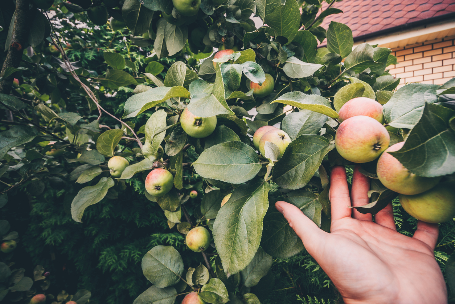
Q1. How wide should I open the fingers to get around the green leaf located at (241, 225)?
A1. approx. 5.4 cm

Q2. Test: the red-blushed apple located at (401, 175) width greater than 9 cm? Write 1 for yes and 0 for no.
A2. 0

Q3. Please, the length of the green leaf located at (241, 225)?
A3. approx. 11.2 cm

